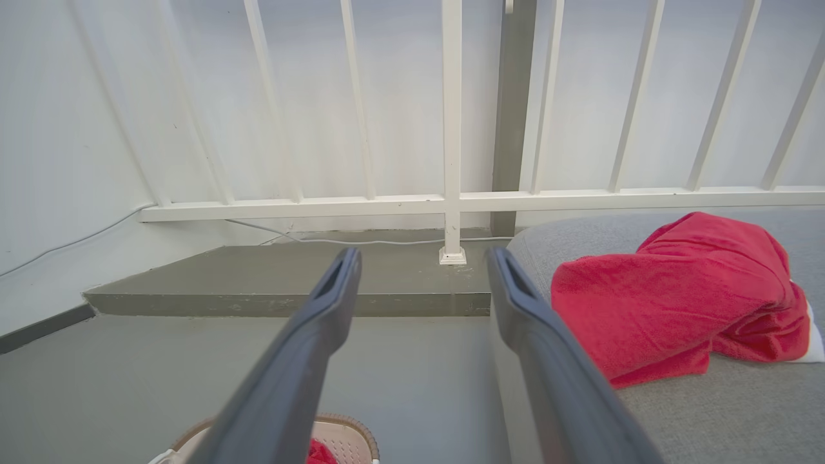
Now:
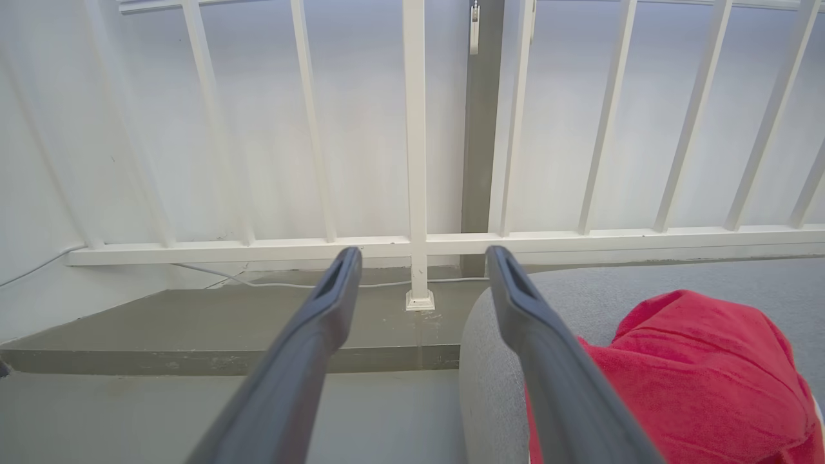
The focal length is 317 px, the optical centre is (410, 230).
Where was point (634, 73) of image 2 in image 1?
[672, 30]
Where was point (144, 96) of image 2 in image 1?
[198, 67]
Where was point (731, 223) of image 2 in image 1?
[767, 183]
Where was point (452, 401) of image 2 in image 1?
[483, 340]
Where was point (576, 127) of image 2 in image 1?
[610, 87]
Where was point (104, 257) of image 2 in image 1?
[173, 214]
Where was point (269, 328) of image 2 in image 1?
[317, 277]
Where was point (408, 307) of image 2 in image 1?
[442, 261]
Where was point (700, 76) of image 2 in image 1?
[738, 31]
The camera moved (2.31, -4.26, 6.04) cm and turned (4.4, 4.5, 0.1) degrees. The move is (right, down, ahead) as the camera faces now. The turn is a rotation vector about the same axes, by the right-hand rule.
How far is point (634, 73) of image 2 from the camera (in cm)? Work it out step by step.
In image 1: (672, 30)
Lens distortion: too large to triangulate
Depth ≈ 79.9 cm
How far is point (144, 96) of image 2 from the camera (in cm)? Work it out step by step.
In image 1: (198, 67)
Lens distortion: too large to triangulate
Depth ≈ 80.3 cm
